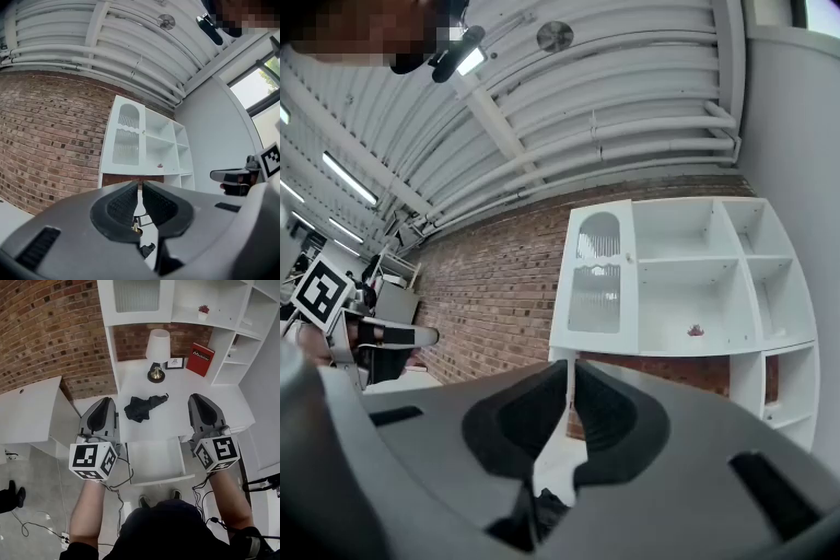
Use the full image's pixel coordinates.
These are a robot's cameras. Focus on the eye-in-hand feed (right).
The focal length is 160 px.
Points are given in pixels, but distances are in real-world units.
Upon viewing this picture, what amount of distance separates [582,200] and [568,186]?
0.253 metres

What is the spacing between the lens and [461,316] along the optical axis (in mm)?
1365

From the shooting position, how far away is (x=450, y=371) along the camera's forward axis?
45.98 inches

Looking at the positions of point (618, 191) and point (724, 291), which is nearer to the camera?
point (724, 291)

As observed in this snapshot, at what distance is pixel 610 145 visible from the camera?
104.0 cm

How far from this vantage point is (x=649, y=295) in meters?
0.725

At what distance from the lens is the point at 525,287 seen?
3.842 feet

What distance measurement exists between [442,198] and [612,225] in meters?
2.849

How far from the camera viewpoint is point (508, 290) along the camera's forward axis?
123.4cm

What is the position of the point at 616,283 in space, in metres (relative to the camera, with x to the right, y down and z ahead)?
(0.196, 0.014, 0.556)

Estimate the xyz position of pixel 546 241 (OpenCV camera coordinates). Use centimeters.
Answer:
(-10.9, -30.5, 128.1)

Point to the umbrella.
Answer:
[544, 510]

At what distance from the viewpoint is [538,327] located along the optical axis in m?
0.995

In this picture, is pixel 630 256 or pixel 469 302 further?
pixel 469 302

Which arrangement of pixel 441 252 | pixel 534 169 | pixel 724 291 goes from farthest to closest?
pixel 441 252
pixel 534 169
pixel 724 291

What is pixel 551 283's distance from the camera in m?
1.086

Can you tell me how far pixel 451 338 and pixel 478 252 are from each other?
901 millimetres

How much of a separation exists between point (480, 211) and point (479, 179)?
0.435 metres
